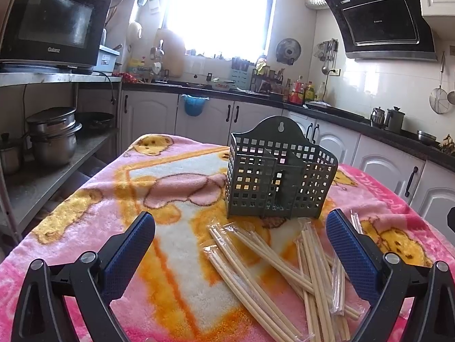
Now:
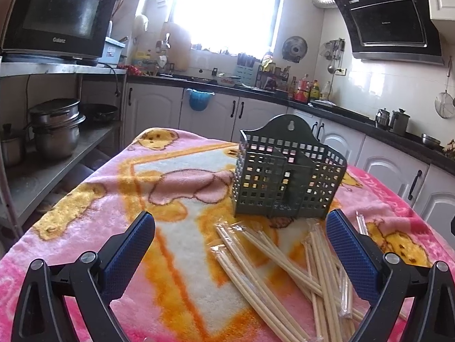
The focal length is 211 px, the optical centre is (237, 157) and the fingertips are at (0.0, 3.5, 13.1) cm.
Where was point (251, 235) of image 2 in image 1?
[243, 235]
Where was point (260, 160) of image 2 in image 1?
[250, 161]
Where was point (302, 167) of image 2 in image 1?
[293, 167]
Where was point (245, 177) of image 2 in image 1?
[237, 179]
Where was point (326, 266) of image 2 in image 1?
[318, 264]
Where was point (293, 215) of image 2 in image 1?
[286, 215]
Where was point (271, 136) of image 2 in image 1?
[261, 138]
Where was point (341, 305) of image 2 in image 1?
[332, 302]
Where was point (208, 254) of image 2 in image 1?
[201, 254]
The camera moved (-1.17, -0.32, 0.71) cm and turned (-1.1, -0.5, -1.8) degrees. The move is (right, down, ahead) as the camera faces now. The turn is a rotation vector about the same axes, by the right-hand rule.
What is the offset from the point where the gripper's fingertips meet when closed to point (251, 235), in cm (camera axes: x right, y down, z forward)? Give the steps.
In image 1: (243, 235)
Lens distortion: small
Corrected for the turn = (243, 235) rotated by (1.1, 0.5, 1.8) degrees = (242, 231)
Shift in x = 242 − 251 = -9 px, too small to triangulate
Depth ≈ 26.2 cm
Right of the camera ≈ 1.9 cm
Down from the camera ≈ 10.2 cm
Offset = (right, down, depth) − fingertips = (1.9, 10.2, 26.2) − (0.0, 3.5, 13.1) = (1.9, 6.7, 13.1) cm
Between the fingers? no
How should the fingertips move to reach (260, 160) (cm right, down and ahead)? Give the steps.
In image 1: (250, 161)
Lens distortion: small
Corrected for the turn = (250, 161) rotated by (1.1, 0.5, 1.8) degrees = (252, 157)
Shift in x = 252 − 260 = -8 px, too small to triangulate
Depth ≈ 30.2 cm
Right of the camera = (x − centre x) × depth / focal length = (260 − 237) × 30.2 / 211 = 3.3 cm
Down from the camera = (y − centre y) × depth / focal length = (160 − 157) × 30.2 / 211 = 0.4 cm
Offset = (right, down, depth) − fingertips = (3.3, 0.4, 30.2) − (0.0, 3.5, 13.1) = (3.3, -3.1, 17.1) cm
Between the fingers? no
